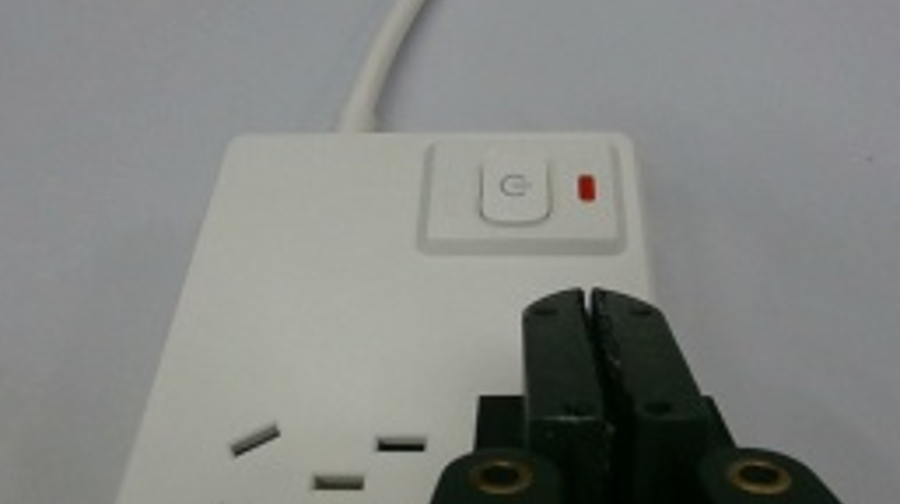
Q1. How must the power strip at (383,243) translate in the camera frame (left/right, up/down, forward/back) to arrive where the power button at (513,173) is?
A1. 2.4 centimeters right, then 1.4 centimeters up, then 0.6 centimeters forward

Q2. Is the power button too wide for a 3 centimeters grip? Return a boolean.
A2. false

